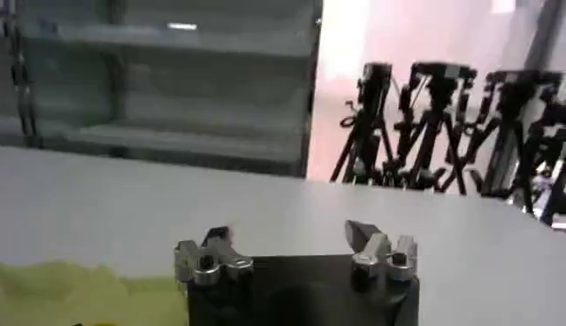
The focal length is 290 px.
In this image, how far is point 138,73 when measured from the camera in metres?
1.381

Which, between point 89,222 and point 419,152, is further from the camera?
point 419,152

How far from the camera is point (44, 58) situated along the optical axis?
1010 millimetres

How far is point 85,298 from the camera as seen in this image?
0.861 ft

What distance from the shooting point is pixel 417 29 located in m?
1.416

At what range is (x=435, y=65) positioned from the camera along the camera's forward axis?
41.92 inches

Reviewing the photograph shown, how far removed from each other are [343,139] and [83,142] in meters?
1.153

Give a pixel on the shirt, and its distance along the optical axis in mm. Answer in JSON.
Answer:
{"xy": [80, 289], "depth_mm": 273}

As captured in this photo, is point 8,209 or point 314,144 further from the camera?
point 314,144

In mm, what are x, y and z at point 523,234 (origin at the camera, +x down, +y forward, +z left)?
(103, 456, -372)

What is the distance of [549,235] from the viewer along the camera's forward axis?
46.4cm

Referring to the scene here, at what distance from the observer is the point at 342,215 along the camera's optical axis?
1.520 ft

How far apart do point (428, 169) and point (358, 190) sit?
2.512ft

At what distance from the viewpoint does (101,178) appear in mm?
530

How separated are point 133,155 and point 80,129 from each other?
0.316 meters

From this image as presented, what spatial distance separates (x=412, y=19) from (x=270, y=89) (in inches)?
30.53

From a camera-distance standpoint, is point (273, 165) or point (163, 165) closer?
point (163, 165)

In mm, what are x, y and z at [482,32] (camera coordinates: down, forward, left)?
(-661, 1409, -952)
